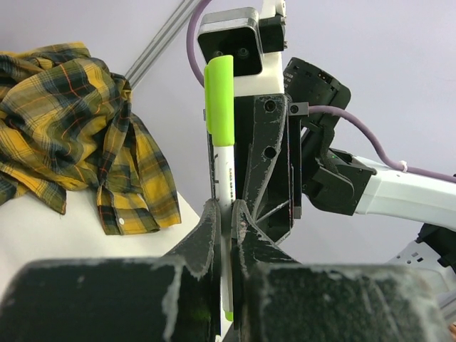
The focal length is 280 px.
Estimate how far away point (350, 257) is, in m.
0.716
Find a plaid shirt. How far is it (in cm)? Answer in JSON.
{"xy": [72, 135], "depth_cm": 45.8}
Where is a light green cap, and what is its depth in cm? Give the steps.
Pixel: (219, 71)
Endpoints: (218, 57), (220, 146)
Span in pixels = √((220 - 218)² + (146 - 57)²) = 89 px
Actual span ≈ 4.0 cm
Depth = focal length × actual span / span in pixels = 280 × 4.0 / 89 = 12.6 cm
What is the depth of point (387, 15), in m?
0.666
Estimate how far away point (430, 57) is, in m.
0.644
